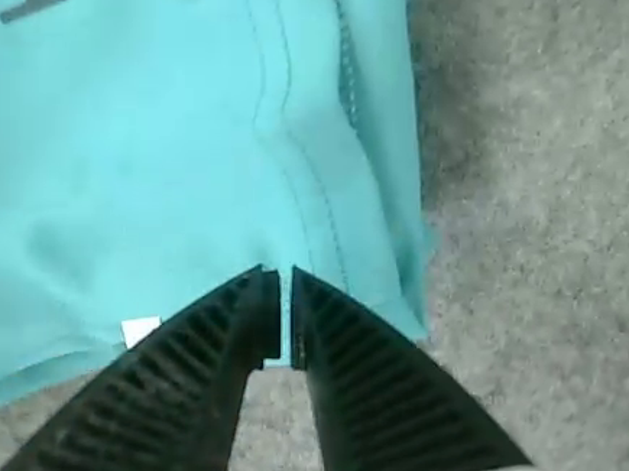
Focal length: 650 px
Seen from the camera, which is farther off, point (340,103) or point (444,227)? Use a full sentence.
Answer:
Looking at point (340,103) and point (444,227), the one further back is point (444,227).
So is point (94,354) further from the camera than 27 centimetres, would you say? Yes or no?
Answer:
No.
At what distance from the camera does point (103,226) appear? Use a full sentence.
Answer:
Relative to the camera, point (103,226) sits at a depth of 16.5 centimetres.
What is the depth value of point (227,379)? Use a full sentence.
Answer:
The camera's distance to point (227,379) comes out to 10.6 centimetres.
